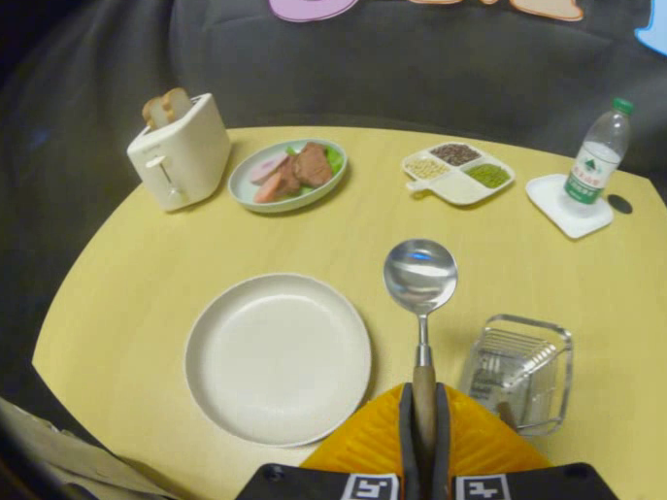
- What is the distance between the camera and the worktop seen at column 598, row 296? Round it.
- Depth: 0.30 metres.
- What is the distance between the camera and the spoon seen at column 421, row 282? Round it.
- Depth: 0.19 metres.
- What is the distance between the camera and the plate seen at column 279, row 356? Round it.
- Depth: 0.34 metres.
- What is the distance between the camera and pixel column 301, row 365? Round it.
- Depth: 0.32 metres.
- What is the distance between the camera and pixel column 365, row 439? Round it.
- Depth: 0.09 metres.
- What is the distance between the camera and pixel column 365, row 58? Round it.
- Depth: 0.58 metres.
